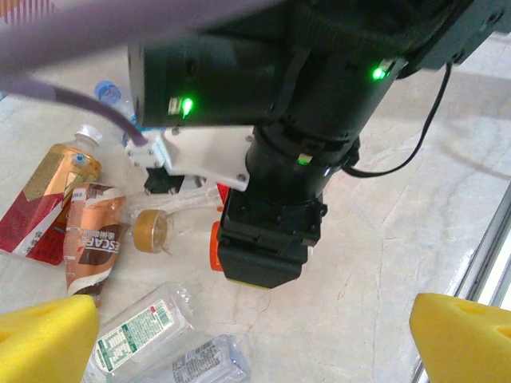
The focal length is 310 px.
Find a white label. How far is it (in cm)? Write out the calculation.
Position in the image: (124, 341)
Endpoints: (95, 361), (169, 312)
Size in the image = √((169 - 95)² + (361 - 312)²) = 89 px
True size ≈ 7.8 cm
Depth = focal length · true size / size in the image = 310 · 7.8 / 89 = 27.2 cm
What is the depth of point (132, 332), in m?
0.28
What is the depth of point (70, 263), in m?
0.33
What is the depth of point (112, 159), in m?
0.44
